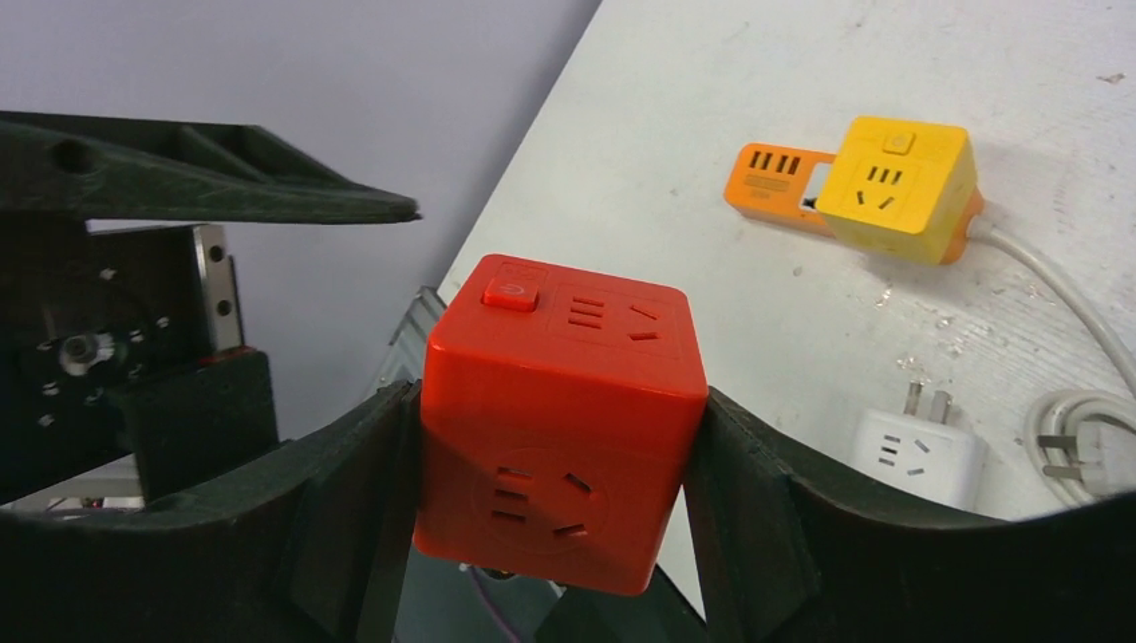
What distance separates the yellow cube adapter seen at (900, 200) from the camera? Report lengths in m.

0.300

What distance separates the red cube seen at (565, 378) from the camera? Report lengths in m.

0.115

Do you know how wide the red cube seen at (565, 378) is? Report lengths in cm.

5.7

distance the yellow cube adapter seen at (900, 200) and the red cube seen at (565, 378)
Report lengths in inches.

10.4

